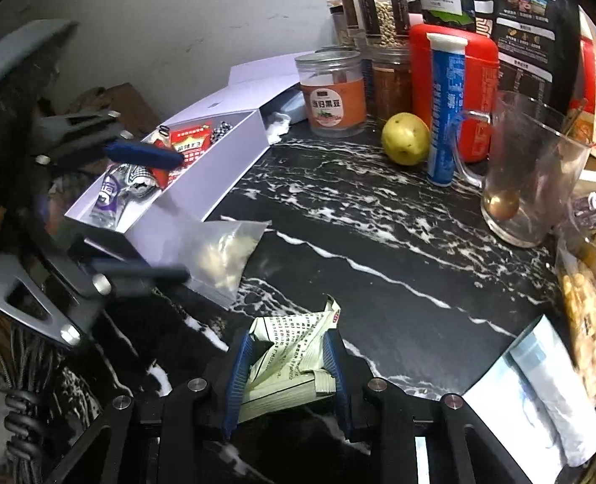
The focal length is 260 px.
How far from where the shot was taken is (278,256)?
20.3 cm

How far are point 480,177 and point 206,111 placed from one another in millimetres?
375

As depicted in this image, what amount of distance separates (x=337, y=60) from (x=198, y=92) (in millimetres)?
612

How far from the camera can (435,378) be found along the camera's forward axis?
0.390 ft

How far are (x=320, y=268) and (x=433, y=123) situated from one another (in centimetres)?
16.2

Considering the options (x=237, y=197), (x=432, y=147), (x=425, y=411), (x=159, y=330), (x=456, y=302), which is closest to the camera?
(x=425, y=411)

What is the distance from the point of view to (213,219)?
25.3 cm

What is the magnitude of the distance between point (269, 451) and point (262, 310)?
3.74 inches

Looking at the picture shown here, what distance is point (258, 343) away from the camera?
0.110 metres

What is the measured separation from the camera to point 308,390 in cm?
8.7

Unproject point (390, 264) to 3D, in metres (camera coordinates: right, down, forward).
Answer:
(0.067, 0.016, 0.178)

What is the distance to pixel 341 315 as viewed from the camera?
0.160m

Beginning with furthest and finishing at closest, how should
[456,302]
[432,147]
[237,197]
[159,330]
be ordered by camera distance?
[237,197]
[432,147]
[159,330]
[456,302]

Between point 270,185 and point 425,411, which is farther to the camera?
point 270,185

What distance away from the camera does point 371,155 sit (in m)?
0.279

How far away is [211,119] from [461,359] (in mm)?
390

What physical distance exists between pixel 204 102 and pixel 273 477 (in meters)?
0.531

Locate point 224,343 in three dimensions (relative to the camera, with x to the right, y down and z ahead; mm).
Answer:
(-50, 68, 161)

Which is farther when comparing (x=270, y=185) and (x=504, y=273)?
(x=270, y=185)

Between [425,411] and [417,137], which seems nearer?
[425,411]

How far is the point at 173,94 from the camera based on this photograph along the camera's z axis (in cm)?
72.4

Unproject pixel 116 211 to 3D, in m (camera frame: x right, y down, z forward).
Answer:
(-0.247, -0.048, 0.291)

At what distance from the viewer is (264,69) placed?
46.3cm
